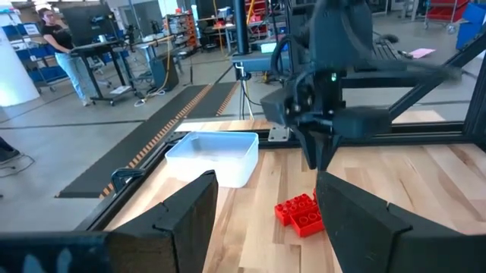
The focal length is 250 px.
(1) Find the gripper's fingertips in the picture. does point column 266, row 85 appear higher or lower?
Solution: higher
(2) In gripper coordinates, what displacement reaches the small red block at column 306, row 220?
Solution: 8.4 cm right, then 19.5 cm down, then 22.0 cm forward
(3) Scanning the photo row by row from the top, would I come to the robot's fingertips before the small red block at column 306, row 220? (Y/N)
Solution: Y
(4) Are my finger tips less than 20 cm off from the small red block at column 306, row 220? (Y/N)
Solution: N
